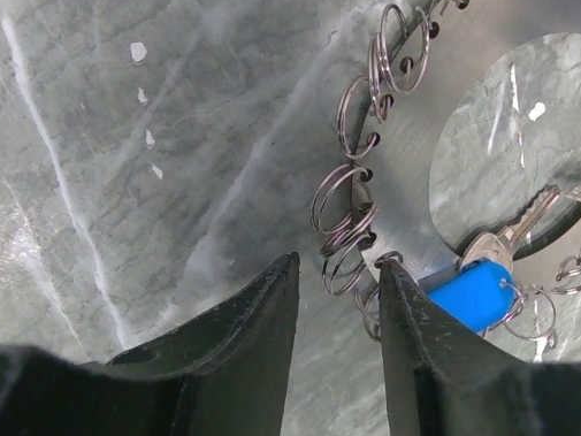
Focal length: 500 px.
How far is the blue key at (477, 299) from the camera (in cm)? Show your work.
True span ≈ 2.3 cm
Edges: (461, 273), (493, 323)
Span in the image = √((493 - 461)² + (323 - 273)²) = 59 px
Distance = focal length × true span / span in the image = 500 × 2.3 / 59 = 19.5 cm
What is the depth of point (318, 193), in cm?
14.9
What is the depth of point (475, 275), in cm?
18.0
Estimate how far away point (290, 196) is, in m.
0.15
